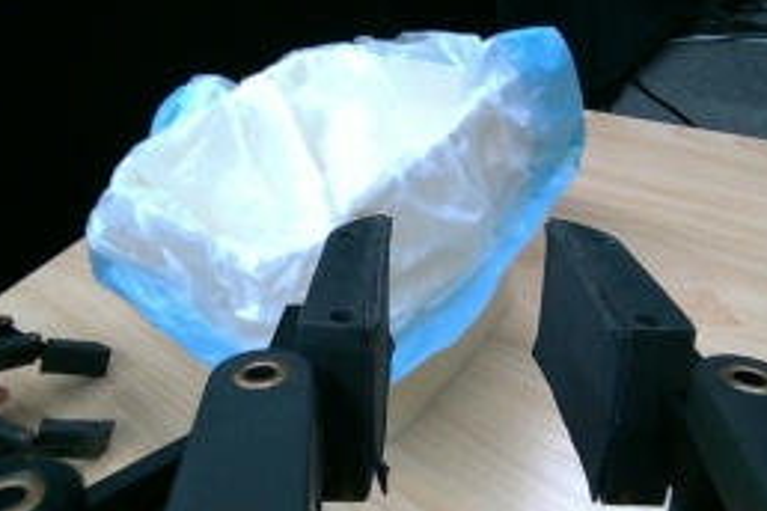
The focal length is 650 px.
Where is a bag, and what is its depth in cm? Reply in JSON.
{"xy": [379, 129], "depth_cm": 38.6}
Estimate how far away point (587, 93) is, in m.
1.692
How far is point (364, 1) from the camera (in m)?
1.463
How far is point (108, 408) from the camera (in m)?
0.408
